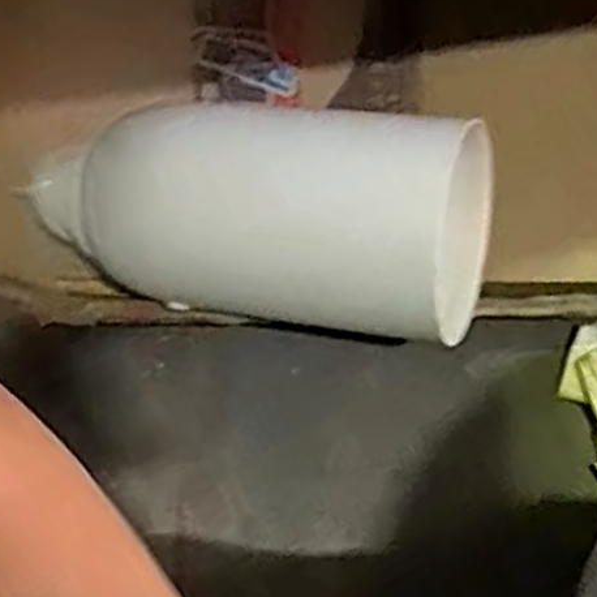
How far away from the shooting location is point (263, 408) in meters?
0.885

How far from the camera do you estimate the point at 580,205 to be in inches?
33.61

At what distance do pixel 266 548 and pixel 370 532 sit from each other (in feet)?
0.304

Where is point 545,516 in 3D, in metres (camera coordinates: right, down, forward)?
(0.213, 0.188, 0.802)

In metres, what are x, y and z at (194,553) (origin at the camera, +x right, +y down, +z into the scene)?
(-0.088, 0.217, 0.810)

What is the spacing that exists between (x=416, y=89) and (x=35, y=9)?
1.066 ft

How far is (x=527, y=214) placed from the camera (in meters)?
0.887

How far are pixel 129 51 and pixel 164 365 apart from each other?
0.892 ft

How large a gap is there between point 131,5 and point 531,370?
46.4 cm

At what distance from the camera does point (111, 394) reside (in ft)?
2.902

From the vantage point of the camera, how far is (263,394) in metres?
0.888

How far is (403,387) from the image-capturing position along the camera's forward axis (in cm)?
87.2

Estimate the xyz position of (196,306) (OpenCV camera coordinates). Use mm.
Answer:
(-77, 9, 765)

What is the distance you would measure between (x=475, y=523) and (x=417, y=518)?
0.051 metres

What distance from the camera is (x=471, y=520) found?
81.5 centimetres

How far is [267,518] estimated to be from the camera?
2.785 feet

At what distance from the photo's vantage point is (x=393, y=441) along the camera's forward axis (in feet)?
2.816

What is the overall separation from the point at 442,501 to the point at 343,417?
11.9cm
